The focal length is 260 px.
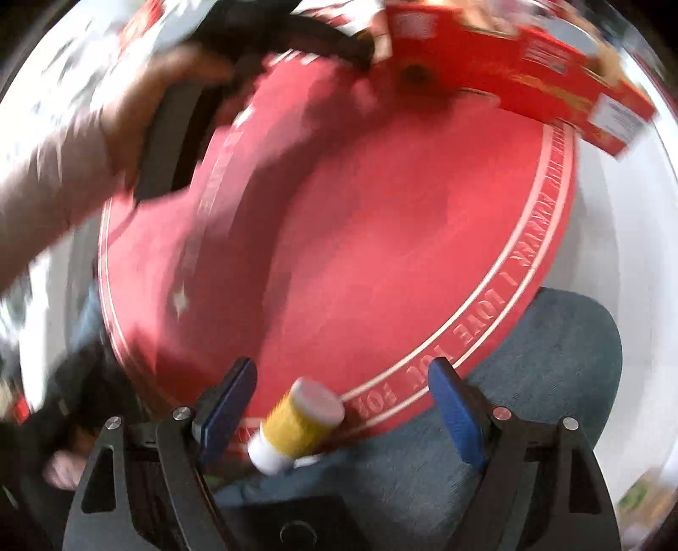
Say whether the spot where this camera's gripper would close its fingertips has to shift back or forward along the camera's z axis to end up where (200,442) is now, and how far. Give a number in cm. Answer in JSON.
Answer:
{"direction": "back", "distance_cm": 6.7}

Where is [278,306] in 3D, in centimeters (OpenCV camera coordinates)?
(-4.2, 1.1, 16.9)

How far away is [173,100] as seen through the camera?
0.095 metres

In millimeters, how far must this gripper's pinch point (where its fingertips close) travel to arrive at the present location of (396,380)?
39

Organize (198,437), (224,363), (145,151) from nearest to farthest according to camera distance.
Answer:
(198,437)
(145,151)
(224,363)

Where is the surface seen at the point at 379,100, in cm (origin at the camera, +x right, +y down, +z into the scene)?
(3.1, -15.7, 17.3)

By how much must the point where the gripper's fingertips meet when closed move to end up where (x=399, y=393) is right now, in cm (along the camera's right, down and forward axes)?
(3.3, 2.5, 1.4)

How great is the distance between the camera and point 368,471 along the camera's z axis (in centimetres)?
12.1

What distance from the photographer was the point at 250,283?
17.6 cm

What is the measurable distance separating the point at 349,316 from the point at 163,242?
19.2 cm

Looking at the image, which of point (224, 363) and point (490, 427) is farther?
point (224, 363)

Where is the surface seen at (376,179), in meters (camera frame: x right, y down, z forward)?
(0.023, -0.074, 0.165)

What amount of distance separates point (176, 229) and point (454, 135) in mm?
249

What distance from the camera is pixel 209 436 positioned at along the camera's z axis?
6.6 centimetres

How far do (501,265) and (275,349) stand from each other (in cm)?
15.4

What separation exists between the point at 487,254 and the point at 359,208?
87 mm

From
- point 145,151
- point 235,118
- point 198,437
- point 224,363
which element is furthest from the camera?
point 224,363

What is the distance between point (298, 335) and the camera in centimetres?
16.3

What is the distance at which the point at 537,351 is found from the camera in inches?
4.51

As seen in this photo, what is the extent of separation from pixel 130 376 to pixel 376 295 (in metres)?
0.266

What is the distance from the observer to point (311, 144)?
0.591ft

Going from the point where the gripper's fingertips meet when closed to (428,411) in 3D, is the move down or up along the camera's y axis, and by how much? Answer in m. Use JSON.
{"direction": "down", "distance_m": 0.031}

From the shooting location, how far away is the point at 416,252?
0.502 ft

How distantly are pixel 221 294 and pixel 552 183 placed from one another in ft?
0.857

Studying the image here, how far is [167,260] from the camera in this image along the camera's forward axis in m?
0.201

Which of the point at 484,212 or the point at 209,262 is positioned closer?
the point at 484,212
